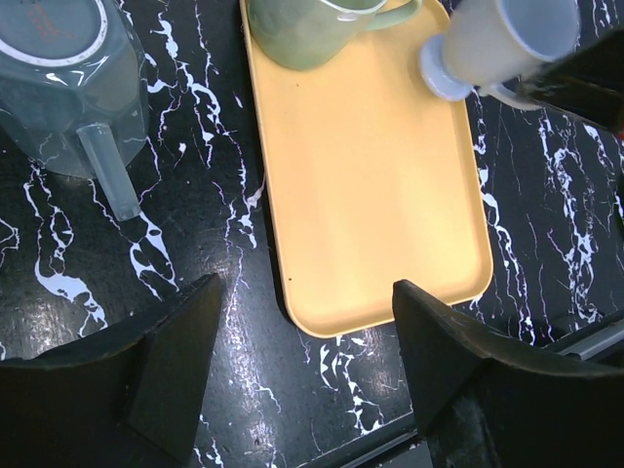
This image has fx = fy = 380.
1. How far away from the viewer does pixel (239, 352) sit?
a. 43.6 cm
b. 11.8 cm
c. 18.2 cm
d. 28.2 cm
d.
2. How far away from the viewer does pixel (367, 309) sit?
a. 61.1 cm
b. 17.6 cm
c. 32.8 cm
c.
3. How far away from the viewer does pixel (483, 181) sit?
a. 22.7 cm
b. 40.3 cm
b.
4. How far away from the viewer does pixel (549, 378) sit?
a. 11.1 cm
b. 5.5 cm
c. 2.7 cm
b.
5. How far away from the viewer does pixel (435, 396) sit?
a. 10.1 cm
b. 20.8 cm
a.
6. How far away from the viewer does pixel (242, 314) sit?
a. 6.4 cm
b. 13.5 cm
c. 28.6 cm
c.
